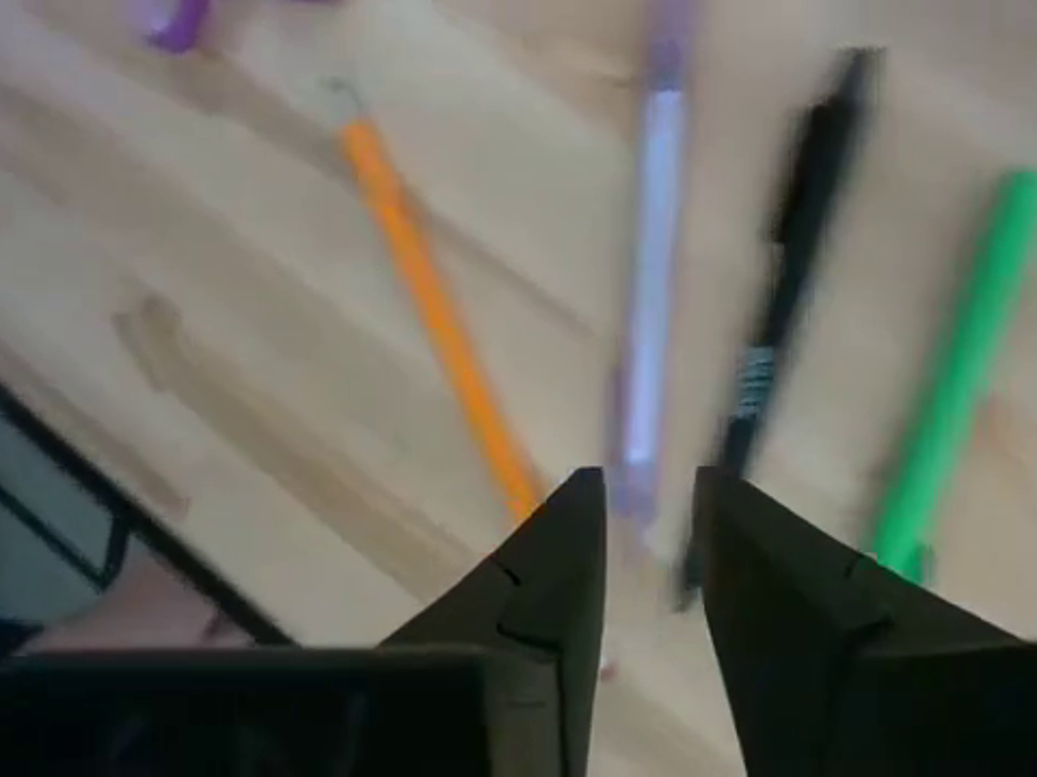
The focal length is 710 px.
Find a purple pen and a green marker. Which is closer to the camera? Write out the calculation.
Purple pen: pixel (631, 478), depth ≈ 21.0 cm
Green marker: pixel (968, 352), depth ≈ 14.8 cm
Depths: 14.8 < 21.0
Closer to the camera: green marker
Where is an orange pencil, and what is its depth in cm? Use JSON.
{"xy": [381, 191], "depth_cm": 21.9}
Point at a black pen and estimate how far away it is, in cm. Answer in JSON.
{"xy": [832, 126], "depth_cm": 14.4}
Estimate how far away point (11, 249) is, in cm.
31.0
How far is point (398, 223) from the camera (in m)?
0.22
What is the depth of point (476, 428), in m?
0.23
